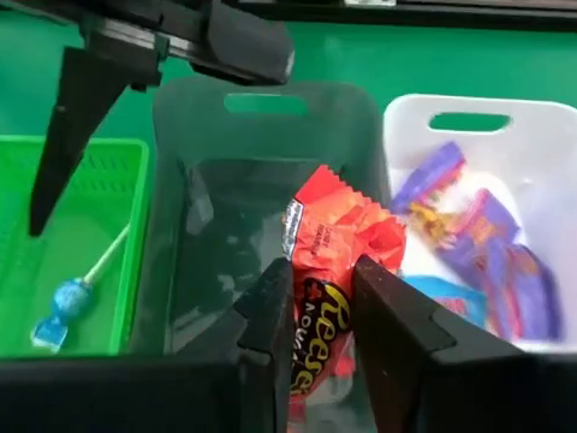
distance from camera to the blue lollipop at (65, 300)?
=> 23.9 cm
distance from camera to point (250, 280)?
=> 27.4 cm
distance from camera to the white bin at (570, 143)?
=> 26.4 cm
distance from camera to point (280, 205)?
=> 30.1 cm
distance from camera to point (65, 116)?
=> 13.0 cm
distance from camera to point (338, 285)?
=> 9.8 cm
